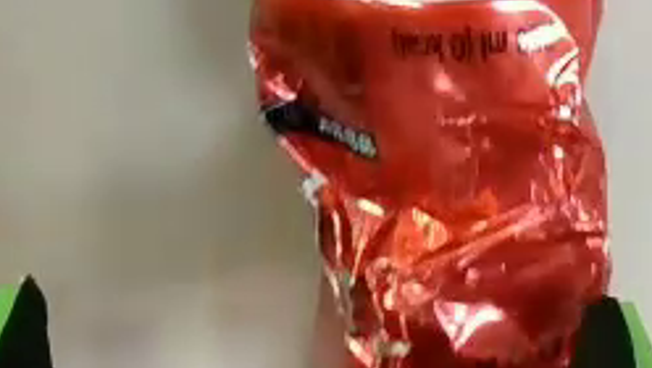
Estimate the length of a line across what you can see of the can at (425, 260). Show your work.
Real span ≈ 4.4 cm
Opposite edges: (325, 262), (607, 257)
Span in the image = √((607 - 325)² + (262 - 257)²) = 282 px
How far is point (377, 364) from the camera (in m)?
0.139
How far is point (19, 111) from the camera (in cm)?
16.0
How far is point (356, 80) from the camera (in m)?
0.126
